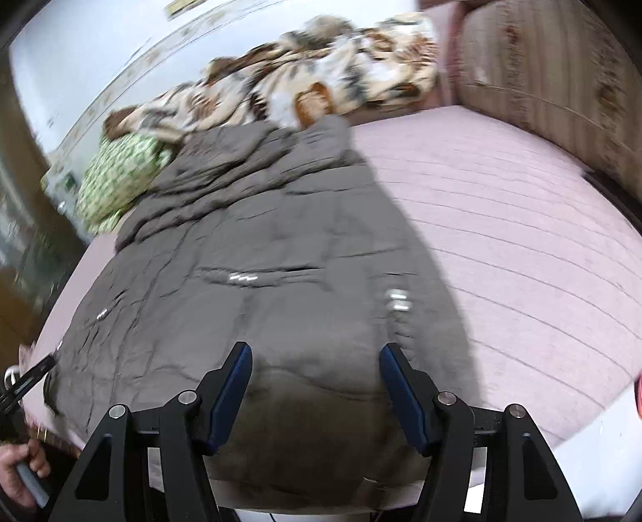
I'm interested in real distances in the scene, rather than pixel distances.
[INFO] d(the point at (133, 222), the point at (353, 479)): 51.3 cm
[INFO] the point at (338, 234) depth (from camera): 20.9 cm
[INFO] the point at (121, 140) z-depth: 59.3 cm
